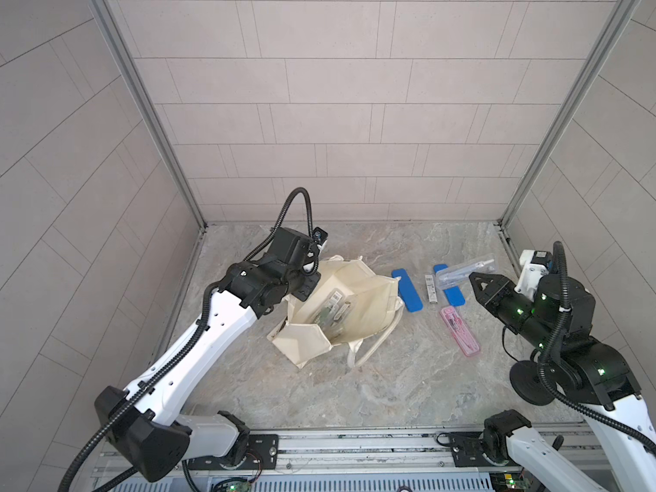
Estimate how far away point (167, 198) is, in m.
1.04
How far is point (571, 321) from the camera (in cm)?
43.6
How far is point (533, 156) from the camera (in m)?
1.03
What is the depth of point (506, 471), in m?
0.72
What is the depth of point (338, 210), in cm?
121.6
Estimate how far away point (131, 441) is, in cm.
35.9
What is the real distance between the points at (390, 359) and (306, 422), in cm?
26.9
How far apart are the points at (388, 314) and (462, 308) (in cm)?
33.3
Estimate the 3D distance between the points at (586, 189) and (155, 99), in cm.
120.6
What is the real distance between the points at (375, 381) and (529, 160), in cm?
85.0
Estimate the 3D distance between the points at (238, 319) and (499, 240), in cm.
103.7
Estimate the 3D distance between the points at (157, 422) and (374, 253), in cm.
83.7
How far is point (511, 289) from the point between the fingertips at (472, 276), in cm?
10.9
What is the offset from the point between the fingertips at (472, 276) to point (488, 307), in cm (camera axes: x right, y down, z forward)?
-1.6, 4.3, -10.3
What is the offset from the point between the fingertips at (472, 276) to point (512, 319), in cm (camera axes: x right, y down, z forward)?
2.3, 6.3, -10.9
